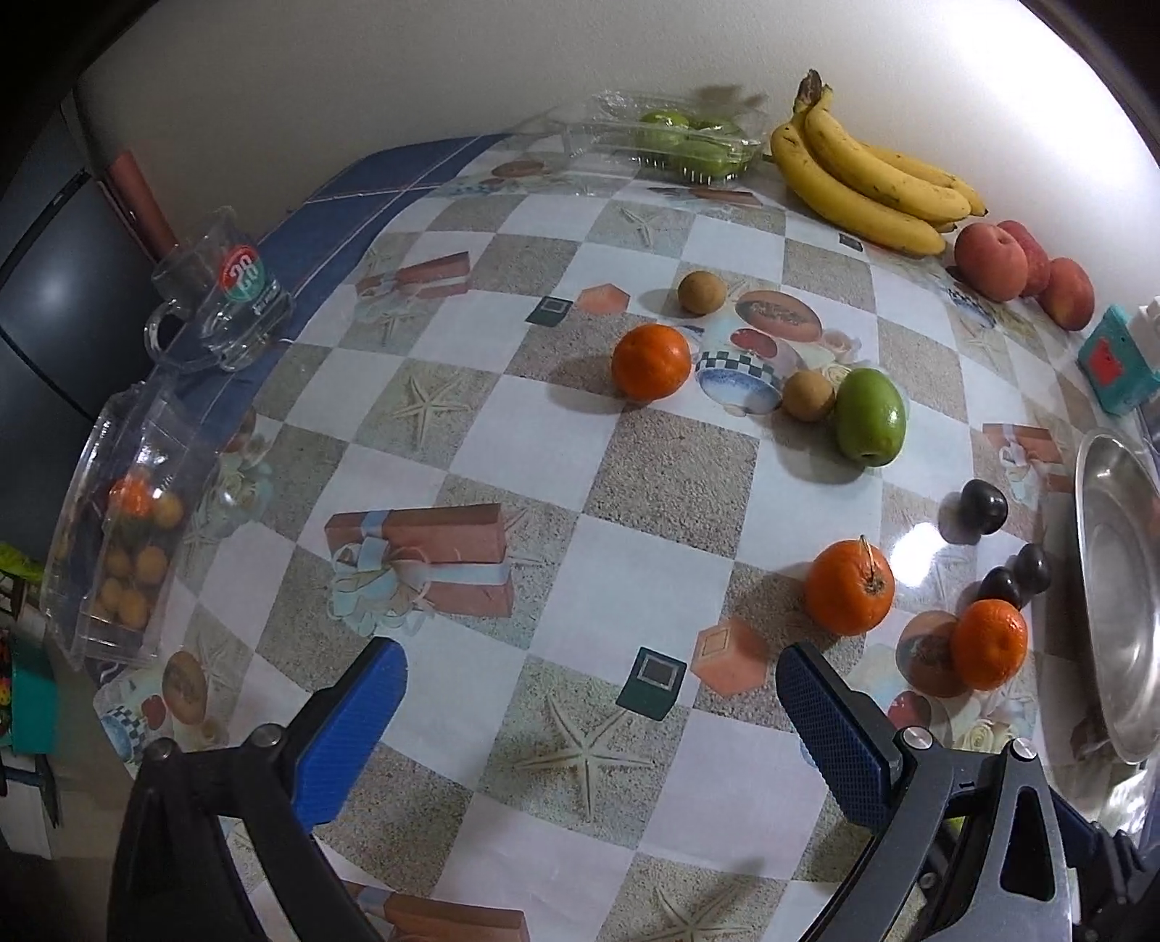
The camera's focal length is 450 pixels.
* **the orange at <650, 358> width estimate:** 3.6 centimeters.
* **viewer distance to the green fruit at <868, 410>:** 16.2 centimeters.
